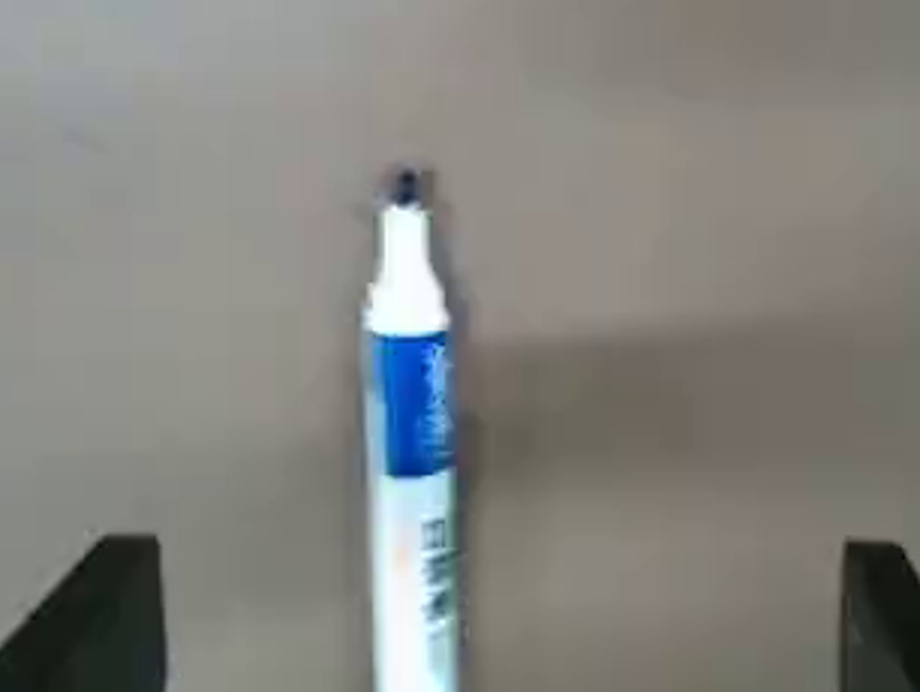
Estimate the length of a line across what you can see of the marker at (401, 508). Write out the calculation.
Actual size ≈ 1.8 cm
Opposite edges: (368, 509), (458, 507)
Size in the image = √((458 − 368)² + (509 − 507)²) = 90 px
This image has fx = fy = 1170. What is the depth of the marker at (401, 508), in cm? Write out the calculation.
Distance = focal length × actual size ÷ size in the image = 1170 × 1.8 ÷ 90 = 23.4 cm
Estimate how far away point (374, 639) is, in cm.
25.2
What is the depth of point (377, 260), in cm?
23.9
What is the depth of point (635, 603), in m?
0.250
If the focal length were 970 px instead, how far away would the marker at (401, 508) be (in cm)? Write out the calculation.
Distance = focal length × actual size ÷ size in the image = 970 × 1.8 ÷ 90 = 19.4 cm
